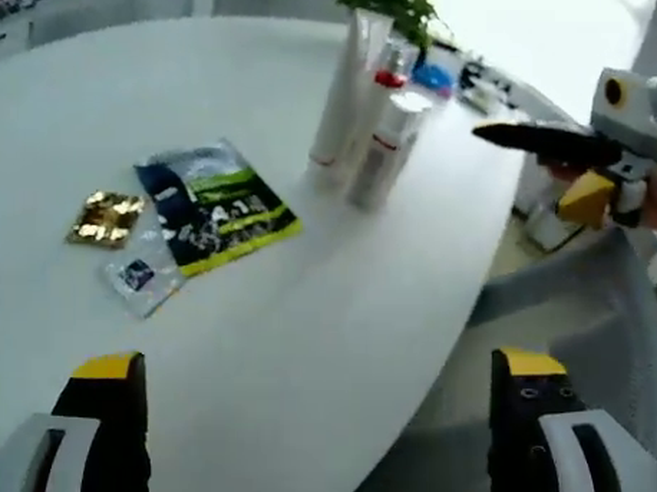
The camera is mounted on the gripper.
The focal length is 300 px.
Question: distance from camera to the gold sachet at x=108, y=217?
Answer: approximately 21.2 cm

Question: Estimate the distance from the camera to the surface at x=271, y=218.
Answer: approximately 26.8 cm

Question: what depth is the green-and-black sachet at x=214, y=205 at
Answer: approximately 25.6 cm

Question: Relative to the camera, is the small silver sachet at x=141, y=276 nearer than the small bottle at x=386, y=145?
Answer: yes

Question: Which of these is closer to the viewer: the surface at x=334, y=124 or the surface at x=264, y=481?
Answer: the surface at x=264, y=481

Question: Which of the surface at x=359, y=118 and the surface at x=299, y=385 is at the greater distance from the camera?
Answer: the surface at x=359, y=118

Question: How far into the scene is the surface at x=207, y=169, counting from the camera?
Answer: approximately 28.4 cm

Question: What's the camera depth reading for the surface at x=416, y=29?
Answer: approximately 77.4 cm

